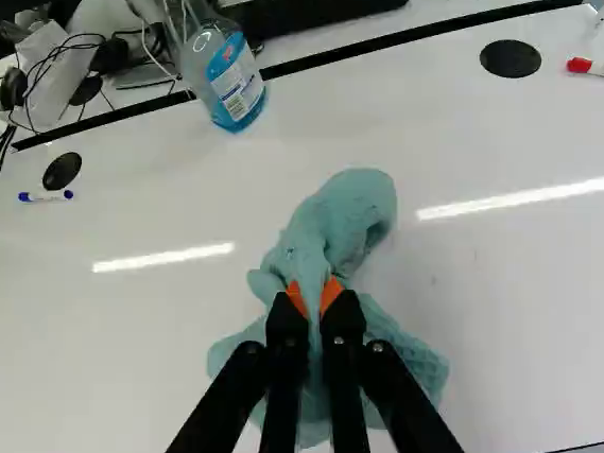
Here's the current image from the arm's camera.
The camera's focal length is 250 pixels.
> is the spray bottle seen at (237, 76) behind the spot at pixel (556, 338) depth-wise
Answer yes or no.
Yes.
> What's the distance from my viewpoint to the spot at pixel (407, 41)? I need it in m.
0.47 m.
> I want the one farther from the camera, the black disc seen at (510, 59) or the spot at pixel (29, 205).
The spot at pixel (29, 205).
